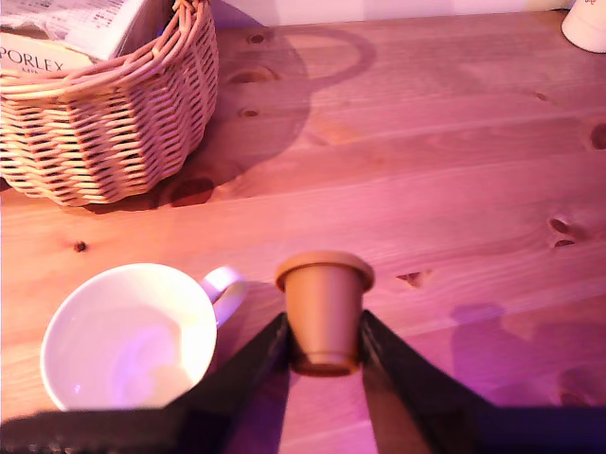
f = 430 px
- closest to lens, the counter located at (454, 189) or the basket located at (105, 123): the basket
- distance camera to the cup located at (133, 348): 278 mm
- the terracotta pot located at (323, 306) camera depth: 116 mm
- the surface at (22, 109) compared to the surface at (294, 175), nearer: the surface at (22, 109)
- the surface at (318, 346) depth (from camera): 113 mm
